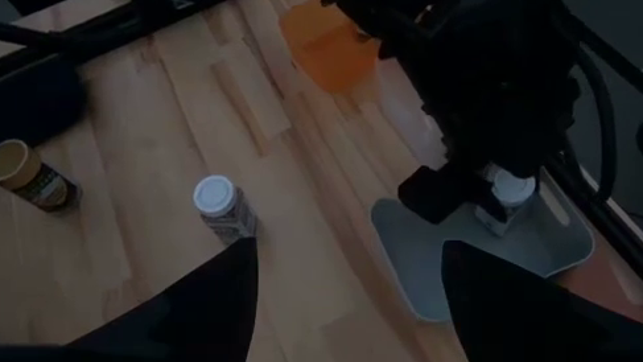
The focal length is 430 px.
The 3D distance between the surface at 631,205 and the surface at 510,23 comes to 138.0 cm.
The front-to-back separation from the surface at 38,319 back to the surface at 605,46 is 109.0 cm.
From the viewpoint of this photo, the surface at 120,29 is 73.1 cm away.
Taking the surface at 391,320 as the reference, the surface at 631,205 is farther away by 87.1 cm.
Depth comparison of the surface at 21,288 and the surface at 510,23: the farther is the surface at 21,288.
